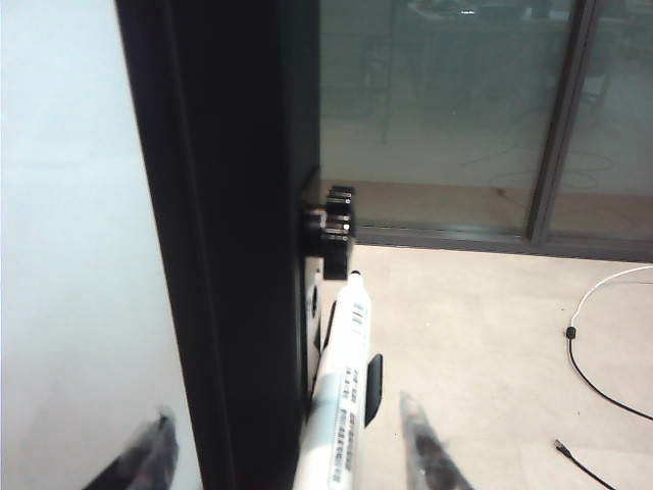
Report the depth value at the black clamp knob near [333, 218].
Approximately 3.9 in.
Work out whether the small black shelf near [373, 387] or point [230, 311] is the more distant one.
The small black shelf near [373, 387] is the farther one.
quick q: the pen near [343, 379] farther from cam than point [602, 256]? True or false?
false
